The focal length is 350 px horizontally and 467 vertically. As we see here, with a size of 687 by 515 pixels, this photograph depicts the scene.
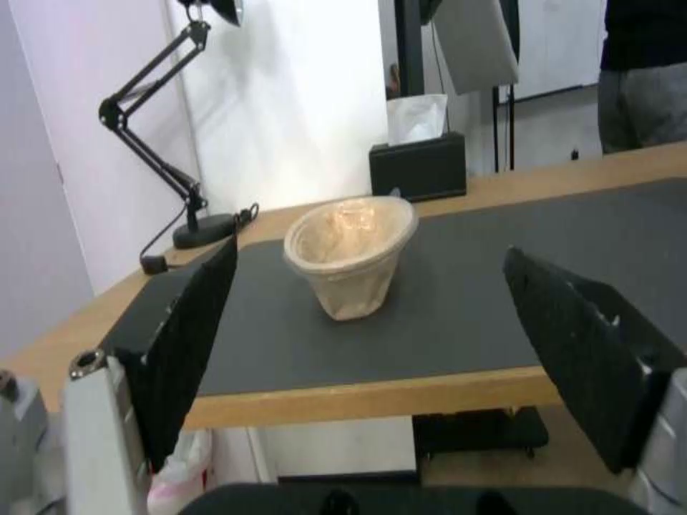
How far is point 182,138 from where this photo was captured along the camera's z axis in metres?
0.916

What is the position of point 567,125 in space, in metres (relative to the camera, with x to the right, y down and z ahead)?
(1.767, -0.792, 2.715)

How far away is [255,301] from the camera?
0.468 m

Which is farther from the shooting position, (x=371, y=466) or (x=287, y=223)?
(x=371, y=466)

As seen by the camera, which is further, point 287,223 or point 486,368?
point 287,223

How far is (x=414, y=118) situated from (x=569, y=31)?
2468 millimetres

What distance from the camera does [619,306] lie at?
8.7 centimetres

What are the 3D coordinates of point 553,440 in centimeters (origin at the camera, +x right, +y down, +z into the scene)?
(74.7, 48.1, 122.0)

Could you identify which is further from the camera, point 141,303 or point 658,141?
point 658,141

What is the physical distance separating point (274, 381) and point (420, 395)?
0.134m

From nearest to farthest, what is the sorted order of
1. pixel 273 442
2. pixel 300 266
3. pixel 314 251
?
pixel 300 266 → pixel 314 251 → pixel 273 442

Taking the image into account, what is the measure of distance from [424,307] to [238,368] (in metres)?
0.200

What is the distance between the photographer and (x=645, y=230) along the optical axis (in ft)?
1.386

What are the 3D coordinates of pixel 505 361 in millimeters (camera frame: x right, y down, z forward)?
(134, 63, 285)

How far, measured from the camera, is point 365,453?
47.26 inches

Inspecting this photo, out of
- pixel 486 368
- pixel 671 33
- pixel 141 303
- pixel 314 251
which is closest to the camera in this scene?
pixel 141 303

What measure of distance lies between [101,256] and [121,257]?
6.9 centimetres

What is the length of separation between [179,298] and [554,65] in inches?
122.17

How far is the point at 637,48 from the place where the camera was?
981mm

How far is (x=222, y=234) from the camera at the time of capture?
0.769 metres

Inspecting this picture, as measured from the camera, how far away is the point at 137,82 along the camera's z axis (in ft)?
2.428

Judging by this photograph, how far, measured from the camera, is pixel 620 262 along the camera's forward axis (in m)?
0.371

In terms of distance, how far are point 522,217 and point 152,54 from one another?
90.1 centimetres
